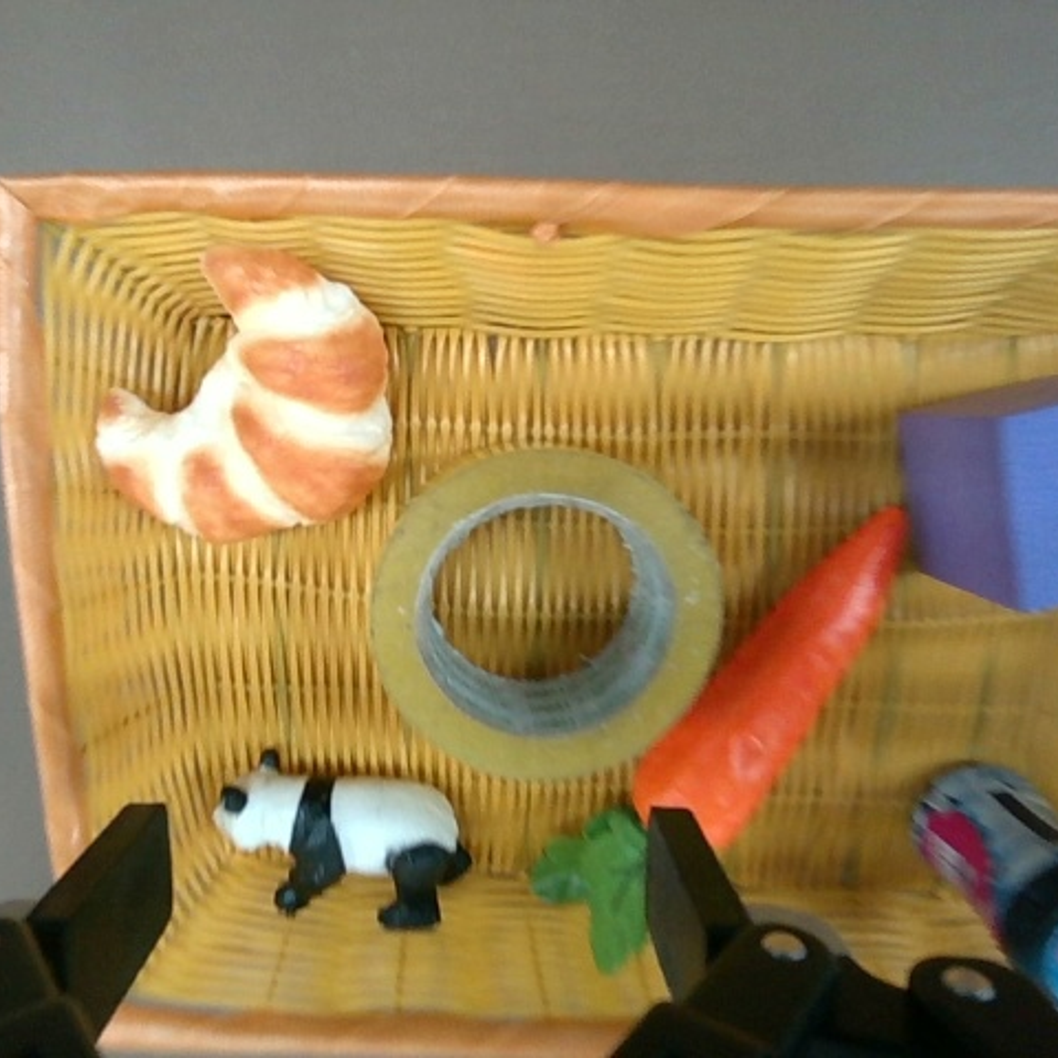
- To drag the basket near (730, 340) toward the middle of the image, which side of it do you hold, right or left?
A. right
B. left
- B
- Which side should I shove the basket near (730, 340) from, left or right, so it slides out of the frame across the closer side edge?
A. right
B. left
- B
